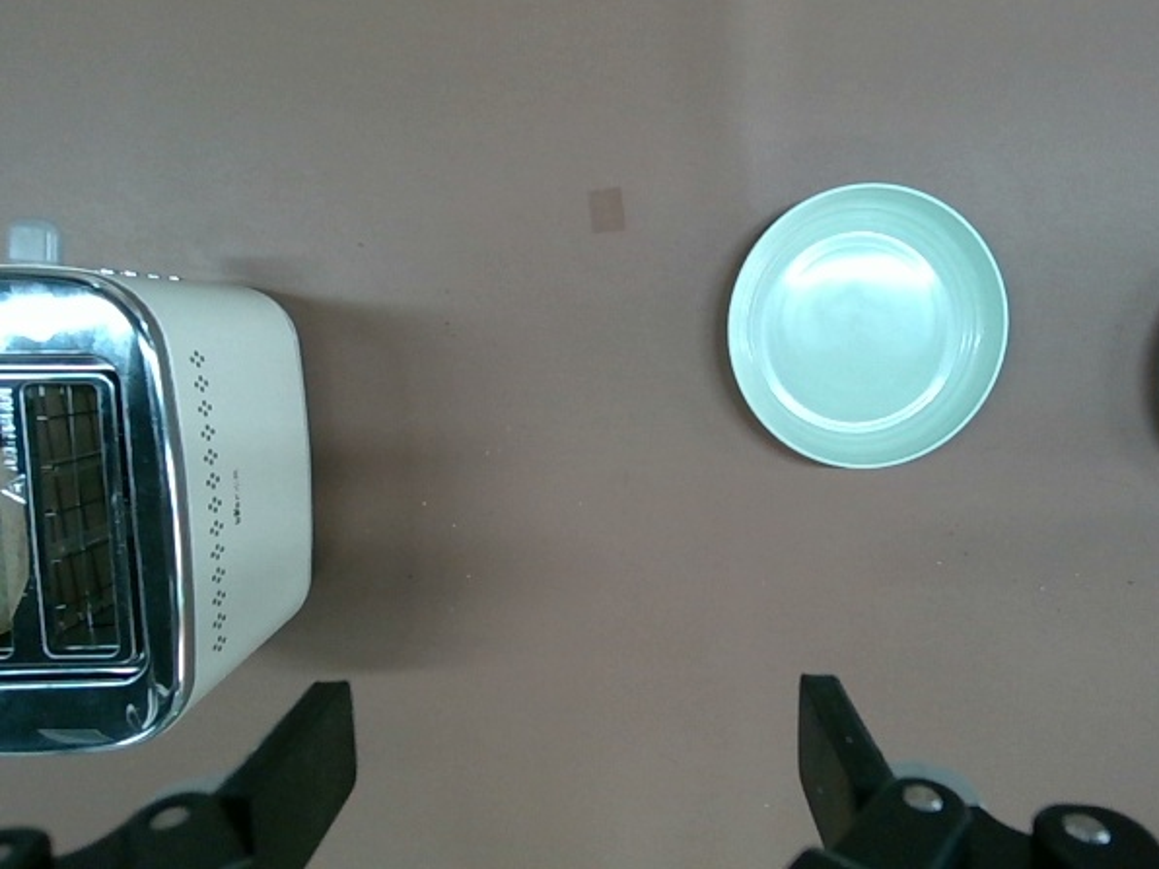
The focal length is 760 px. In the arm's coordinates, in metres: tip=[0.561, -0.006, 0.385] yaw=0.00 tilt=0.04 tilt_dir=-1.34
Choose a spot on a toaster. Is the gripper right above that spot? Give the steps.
Toaster: pixel (158, 459)
Going straight down, the gripper lands at: (610, 429)
Offset right in the picture ≈ -0.218 m
Offset up in the picture ≈ 0.018 m, after correcting for the viewing angle (in raw pixels, the point is below the landing spot)
Picture right, in the arm's axes = (cos(yaw), sin(yaw)) = (cos(0.00), sin(0.00)) = (1.000, 0.000)
Picture up, in the arm's axes = (-sin(yaw), cos(yaw)) = (0.000, 1.000)
Move = offset right × picture right + offset up × picture up = -0.218 × (1.000, 0.000) + 0.018 × (0.000, 1.000) = (-0.218, 0.018) m
Target = tip + move = (0.561, -0.006) + (-0.218, 0.018) = (0.343, 0.012) m
Length of the move = √((-0.218)² + 0.018²) = 0.219 m
Lined up (within 0.02 m)? 0.219 ≥ 0.02, so no
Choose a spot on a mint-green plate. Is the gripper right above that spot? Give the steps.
Mint-green plate: pixel (866, 325)
Going straight down, the gripper lands at: (610, 429)
Offset right in the picture ≈ 0.186 m
Offset up in the picture ≈ 0.072 m
Picture right, in the arm's axes = (cos(yaw), sin(yaw)) = (cos(0.00), sin(0.00)) = (1.000, 0.000)
Picture up, in the arm's axes = (-sin(yaw), cos(yaw)) = (0.000, 1.000)
Move = offset right × picture right + offset up × picture up = 0.186 × (1.000, 0.000) + 0.072 × (0.000, 1.000) = (0.186, 0.072) m
Target = tip + move = (0.561, -0.006) + (0.186, 0.072) = (0.747, 0.066) m
Length of the move = √(0.186² + 0.072²) = 0.199 m
Lined up (within 0.02 m)? 0.199 ≥ 0.02, so no
